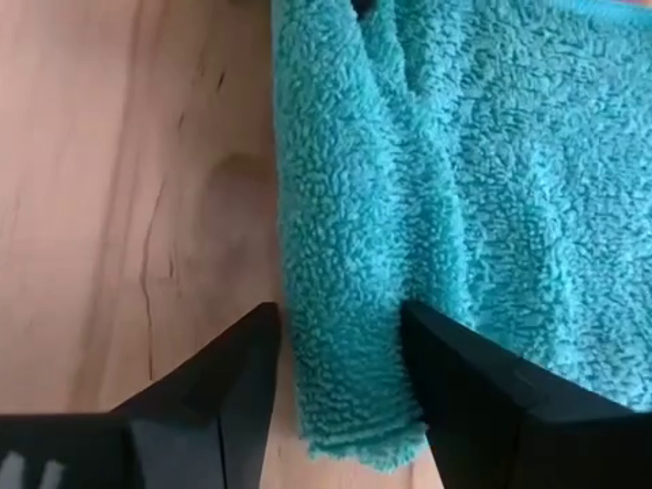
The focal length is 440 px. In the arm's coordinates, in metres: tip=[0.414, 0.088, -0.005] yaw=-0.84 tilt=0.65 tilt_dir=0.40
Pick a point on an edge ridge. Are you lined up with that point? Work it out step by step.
Edge ridge: pixel (342, 326)
Spot straight below the gripper: (339, 321)
Gap right in the picture: about -0.003 m
Gap up in the picture: about -0.002 m
Picture right, in the arm's axes = (cos(yaw), sin(yaw)) = (cos(-0.84), sin(-0.84)) = (0.667, -0.745)
Picture up, in the arm's axes = (-sin(yaw), cos(yaw)) = (0.745, 0.667)
Move = gap right * picture right + gap up * picture up = -0.003 * (0.667, -0.745) + (-0.002) * (0.745, 0.667) = (-0.003, 0.001) m
Target = tip + move = (0.414, 0.088) + (-0.003, 0.001) = (0.411, 0.089) m
Length of the move = sqrt((-0.003)^2 + 0.001^2) = 0.003 m
Lined up (within 0.02 m)? 0.003 < 0.02, so yes
